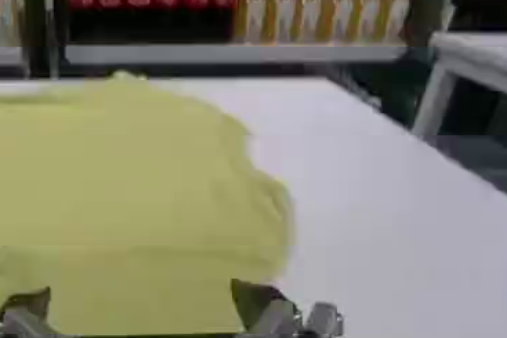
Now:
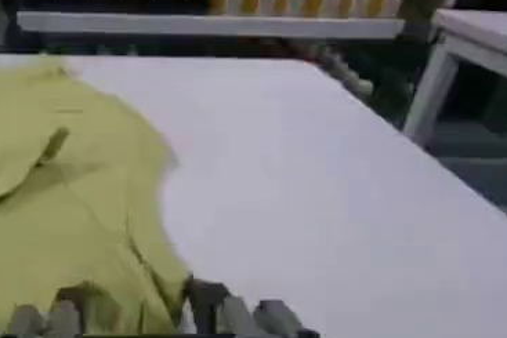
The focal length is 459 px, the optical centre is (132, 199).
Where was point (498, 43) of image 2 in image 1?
[486, 60]
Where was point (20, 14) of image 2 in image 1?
[68, 48]
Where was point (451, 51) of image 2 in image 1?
[449, 70]
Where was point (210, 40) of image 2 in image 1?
[231, 66]
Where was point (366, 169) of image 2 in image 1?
[378, 154]
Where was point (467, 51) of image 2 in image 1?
[466, 70]
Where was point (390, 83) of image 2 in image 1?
[394, 99]
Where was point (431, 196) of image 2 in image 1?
[427, 170]
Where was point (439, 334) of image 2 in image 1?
[432, 246]
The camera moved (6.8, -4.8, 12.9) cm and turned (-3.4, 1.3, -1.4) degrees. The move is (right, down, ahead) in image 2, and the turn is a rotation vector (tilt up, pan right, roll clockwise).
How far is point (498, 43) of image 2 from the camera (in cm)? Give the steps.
Match in image 1: (486, 60)
Lens distortion: too large to triangulate
Estimated depth ≈ 78.5 cm
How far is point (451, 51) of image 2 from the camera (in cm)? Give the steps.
Match in image 1: (449, 70)
Lens distortion: small
Without the rotation = (449, 70) rotated by (3.4, -1.3, 1.4) degrees = (443, 50)
Disparity in x = 443 - 451 = -8 px, too small to triangulate
Estimated depth ≈ 89.8 cm
